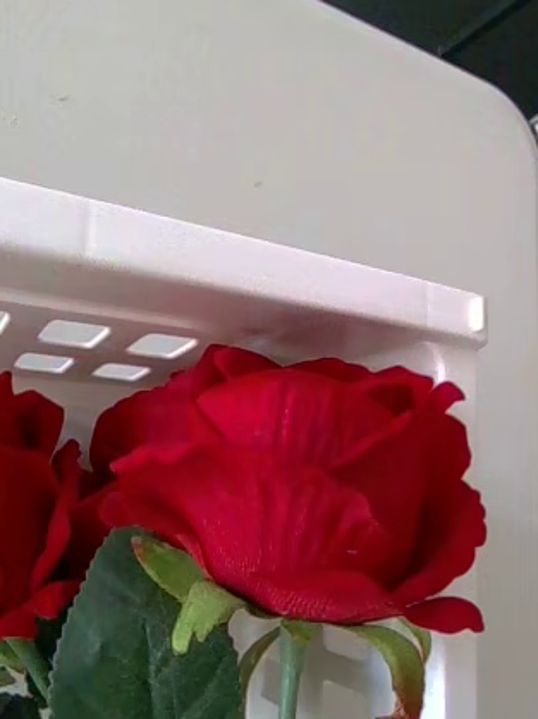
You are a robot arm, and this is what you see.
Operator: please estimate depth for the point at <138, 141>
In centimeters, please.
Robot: About 28.6 centimeters
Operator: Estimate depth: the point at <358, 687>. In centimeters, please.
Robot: About 21.1 centimeters
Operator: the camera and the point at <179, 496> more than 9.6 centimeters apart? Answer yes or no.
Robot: Yes
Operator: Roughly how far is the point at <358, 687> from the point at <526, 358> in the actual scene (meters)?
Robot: About 0.238 meters
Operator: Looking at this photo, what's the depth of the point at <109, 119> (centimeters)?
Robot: About 28.1 centimeters
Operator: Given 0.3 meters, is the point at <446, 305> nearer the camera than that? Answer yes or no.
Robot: Yes
